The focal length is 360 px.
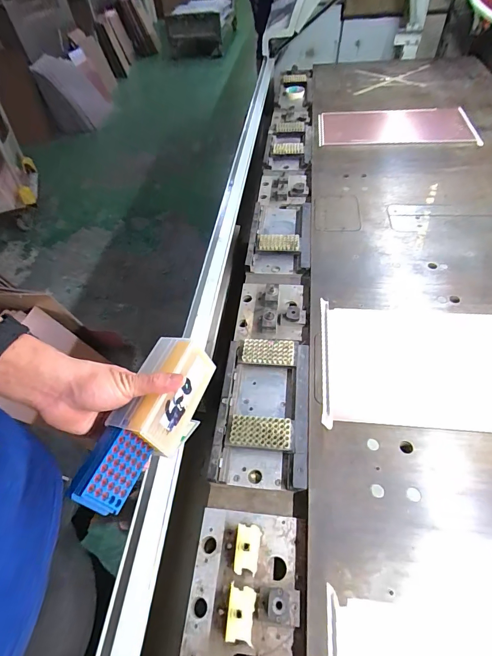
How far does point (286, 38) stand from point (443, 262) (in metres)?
1.719

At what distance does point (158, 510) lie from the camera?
0.511 metres

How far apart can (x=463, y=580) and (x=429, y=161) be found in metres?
1.075

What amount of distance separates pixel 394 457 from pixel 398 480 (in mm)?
35

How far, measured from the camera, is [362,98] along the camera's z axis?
1357mm

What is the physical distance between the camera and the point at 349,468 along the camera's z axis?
0.572 metres

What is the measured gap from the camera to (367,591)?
1.550 ft

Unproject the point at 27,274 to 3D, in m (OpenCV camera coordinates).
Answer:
(-1.394, -0.340, 2.276)

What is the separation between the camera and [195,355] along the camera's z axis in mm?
420

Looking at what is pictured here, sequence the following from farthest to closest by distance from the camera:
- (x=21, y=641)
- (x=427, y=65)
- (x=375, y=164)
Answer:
(x=427, y=65), (x=375, y=164), (x=21, y=641)

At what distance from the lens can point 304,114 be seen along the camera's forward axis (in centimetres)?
141.1

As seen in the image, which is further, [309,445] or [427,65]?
[427,65]

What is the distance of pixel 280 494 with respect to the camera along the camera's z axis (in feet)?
1.905

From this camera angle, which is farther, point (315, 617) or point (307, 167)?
point (307, 167)

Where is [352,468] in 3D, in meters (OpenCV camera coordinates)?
(0.171, 0.225, 0.572)

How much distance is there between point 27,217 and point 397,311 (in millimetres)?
2603

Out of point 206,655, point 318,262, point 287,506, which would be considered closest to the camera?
point 206,655

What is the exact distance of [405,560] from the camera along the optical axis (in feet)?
1.609

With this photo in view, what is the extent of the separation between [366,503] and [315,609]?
0.156m

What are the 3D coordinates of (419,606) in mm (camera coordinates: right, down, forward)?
(224, 359, 461)

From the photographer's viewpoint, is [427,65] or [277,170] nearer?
[277,170]

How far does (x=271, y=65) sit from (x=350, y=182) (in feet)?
4.437

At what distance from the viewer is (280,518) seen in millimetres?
554
